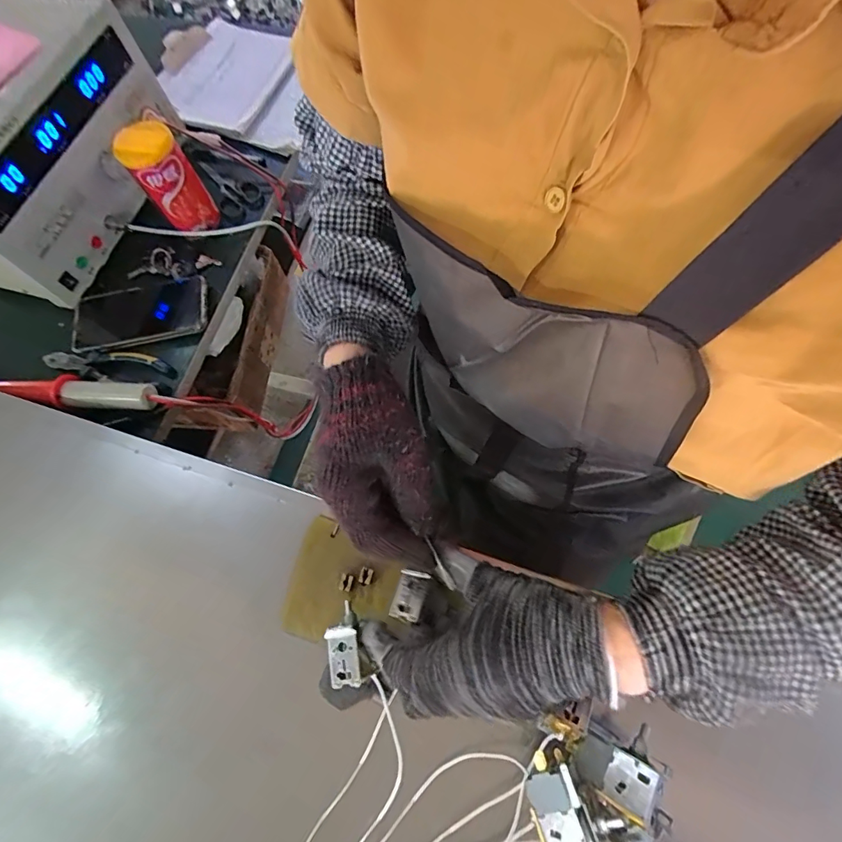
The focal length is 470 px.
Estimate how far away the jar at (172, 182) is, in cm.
57.9
